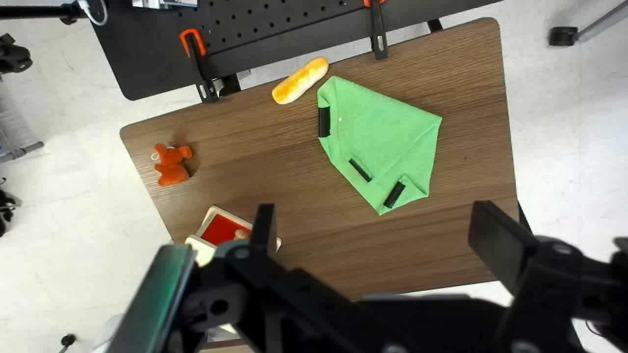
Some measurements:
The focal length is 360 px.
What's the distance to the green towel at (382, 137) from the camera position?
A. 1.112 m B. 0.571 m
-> B
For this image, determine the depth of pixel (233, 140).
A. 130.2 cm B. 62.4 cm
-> B
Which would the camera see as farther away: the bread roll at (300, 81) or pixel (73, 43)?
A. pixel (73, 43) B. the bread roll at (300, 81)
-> A
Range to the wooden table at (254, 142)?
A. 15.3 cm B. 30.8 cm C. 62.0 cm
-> C
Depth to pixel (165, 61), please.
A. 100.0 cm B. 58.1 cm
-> B
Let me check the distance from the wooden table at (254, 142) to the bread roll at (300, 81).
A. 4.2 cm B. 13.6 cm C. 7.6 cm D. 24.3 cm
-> B
